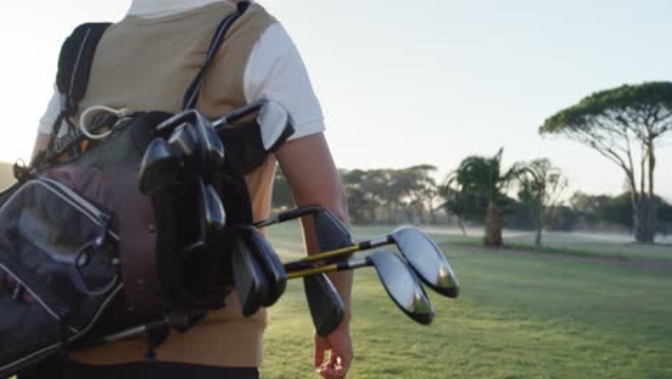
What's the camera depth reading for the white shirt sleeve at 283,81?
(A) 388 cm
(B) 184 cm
B
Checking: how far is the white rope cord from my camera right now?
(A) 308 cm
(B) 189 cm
B
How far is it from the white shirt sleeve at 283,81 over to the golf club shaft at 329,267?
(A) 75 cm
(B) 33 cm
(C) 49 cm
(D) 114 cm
B
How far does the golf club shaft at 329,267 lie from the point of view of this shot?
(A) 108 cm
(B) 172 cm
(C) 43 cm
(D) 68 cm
B
